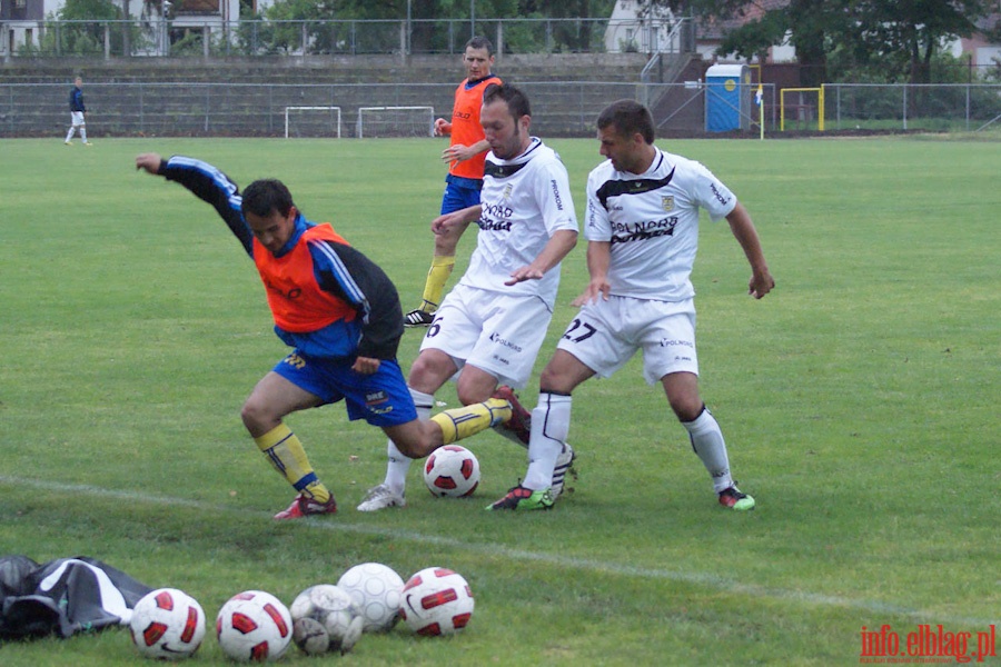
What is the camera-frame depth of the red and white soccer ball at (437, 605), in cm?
899.3
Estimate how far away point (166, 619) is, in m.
8.53
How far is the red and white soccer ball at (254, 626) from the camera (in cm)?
846.5
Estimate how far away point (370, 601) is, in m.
9.12
